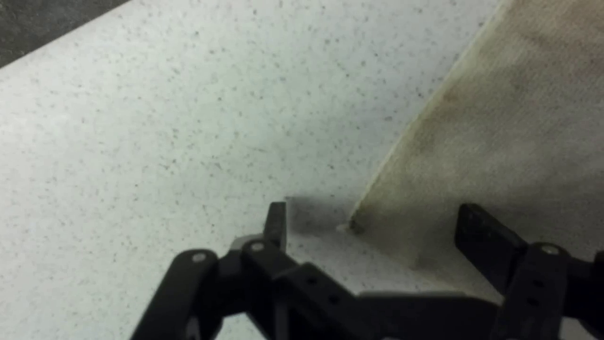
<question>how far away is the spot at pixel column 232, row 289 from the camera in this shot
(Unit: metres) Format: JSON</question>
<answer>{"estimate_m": 0.114}</answer>
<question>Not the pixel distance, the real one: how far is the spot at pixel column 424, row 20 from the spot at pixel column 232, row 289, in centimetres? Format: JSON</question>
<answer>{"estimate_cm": 12.2}</answer>
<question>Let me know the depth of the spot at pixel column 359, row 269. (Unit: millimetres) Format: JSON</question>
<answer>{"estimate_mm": 175}</answer>
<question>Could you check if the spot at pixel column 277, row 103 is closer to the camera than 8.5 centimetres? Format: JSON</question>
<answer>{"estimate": false}</answer>
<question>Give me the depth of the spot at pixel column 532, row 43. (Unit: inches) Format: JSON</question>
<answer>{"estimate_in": 5.2}</answer>
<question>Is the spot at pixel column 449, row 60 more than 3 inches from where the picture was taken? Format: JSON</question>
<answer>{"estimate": true}</answer>
